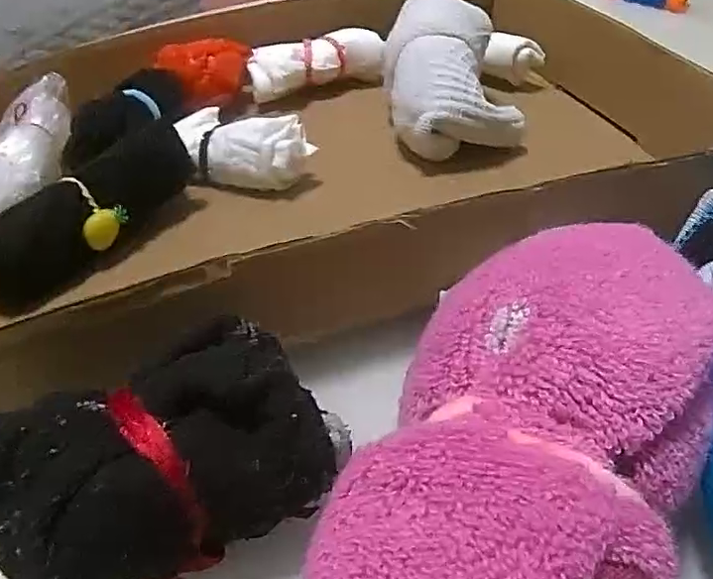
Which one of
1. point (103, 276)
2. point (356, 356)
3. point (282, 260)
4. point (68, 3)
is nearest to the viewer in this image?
point (282, 260)

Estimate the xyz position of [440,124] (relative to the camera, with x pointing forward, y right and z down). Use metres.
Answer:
(0.286, 0.031, -0.065)

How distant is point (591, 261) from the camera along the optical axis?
0.149m

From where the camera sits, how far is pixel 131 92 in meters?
0.299

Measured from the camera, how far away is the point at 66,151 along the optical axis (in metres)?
0.285

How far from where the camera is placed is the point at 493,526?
0.097 metres

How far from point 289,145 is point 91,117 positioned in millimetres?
84

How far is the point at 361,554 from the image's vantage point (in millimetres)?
100

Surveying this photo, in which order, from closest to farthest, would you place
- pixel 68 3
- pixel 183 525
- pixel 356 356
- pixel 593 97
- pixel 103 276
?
pixel 183 525 → pixel 356 356 → pixel 103 276 → pixel 593 97 → pixel 68 3

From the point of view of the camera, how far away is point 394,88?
0.307 metres

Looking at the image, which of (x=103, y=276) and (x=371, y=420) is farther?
(x=103, y=276)

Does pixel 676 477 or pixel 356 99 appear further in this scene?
pixel 356 99

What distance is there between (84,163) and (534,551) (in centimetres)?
22.5

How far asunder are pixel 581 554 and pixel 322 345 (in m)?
0.138

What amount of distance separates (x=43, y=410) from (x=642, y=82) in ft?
0.943

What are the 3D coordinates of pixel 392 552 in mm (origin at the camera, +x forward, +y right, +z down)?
(98, 4, 36)

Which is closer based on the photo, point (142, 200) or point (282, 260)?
point (282, 260)

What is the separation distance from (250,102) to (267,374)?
0.230 m

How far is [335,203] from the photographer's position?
11.10 inches

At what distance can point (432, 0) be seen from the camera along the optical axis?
0.330 meters

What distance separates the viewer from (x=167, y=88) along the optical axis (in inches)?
12.34

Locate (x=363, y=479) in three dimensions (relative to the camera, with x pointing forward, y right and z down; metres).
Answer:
(0.112, 0.001, 0.029)

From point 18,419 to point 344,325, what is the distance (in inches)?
3.89
